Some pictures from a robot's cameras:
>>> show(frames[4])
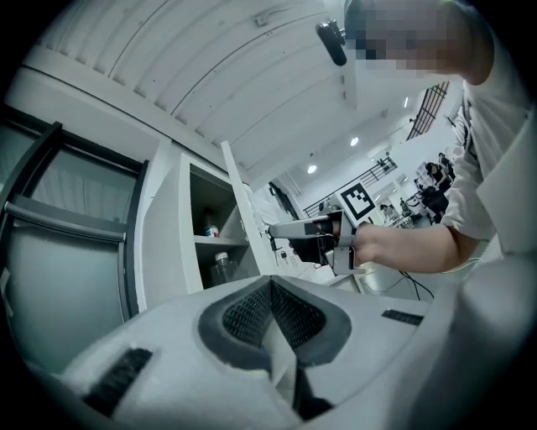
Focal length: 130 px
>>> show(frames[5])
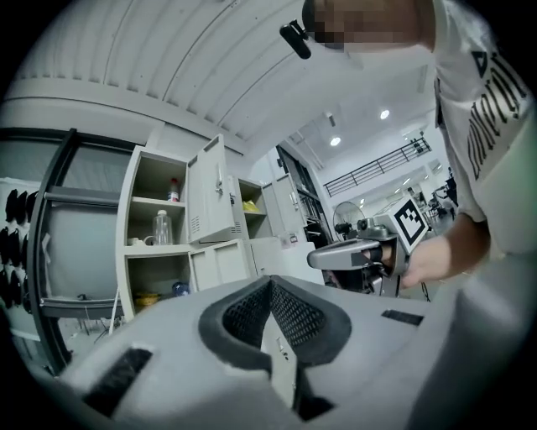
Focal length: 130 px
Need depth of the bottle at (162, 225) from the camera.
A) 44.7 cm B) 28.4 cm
A)
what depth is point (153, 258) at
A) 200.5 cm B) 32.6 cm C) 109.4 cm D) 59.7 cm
D)
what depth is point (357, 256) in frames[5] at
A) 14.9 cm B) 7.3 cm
A)
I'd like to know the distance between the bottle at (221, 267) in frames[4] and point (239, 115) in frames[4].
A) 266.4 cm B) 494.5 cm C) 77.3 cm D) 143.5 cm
D)
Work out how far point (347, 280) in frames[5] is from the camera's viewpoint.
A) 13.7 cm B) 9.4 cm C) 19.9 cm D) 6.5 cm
C)
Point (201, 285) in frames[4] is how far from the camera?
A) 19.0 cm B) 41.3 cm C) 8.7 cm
A)
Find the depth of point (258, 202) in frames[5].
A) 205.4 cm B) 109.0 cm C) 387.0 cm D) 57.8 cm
B)
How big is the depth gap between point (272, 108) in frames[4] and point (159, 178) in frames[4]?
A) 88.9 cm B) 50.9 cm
B)
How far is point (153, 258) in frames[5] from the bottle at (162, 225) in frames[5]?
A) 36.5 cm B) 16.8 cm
A)
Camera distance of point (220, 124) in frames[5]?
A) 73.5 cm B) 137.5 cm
B)
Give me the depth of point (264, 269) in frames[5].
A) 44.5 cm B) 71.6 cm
B)
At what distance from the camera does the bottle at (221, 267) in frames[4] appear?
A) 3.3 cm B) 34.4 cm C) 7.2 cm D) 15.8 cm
B)
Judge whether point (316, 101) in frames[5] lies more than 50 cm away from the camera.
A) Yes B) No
A)
